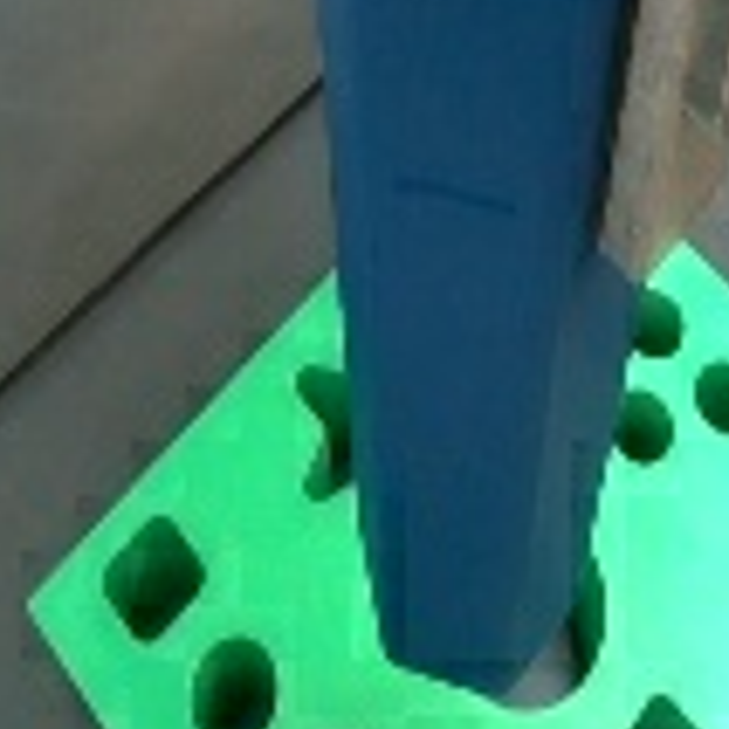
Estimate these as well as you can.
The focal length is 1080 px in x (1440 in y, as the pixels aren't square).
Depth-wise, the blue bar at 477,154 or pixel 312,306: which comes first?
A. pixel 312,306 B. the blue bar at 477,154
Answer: B. the blue bar at 477,154
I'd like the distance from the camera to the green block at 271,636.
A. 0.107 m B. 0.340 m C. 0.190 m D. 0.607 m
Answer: B. 0.340 m
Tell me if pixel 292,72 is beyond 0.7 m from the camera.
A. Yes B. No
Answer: B. No
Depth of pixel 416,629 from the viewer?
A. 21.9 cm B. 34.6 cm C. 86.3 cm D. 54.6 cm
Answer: A. 21.9 cm
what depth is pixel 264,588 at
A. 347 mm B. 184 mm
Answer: A. 347 mm
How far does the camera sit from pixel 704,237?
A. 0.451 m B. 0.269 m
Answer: A. 0.451 m
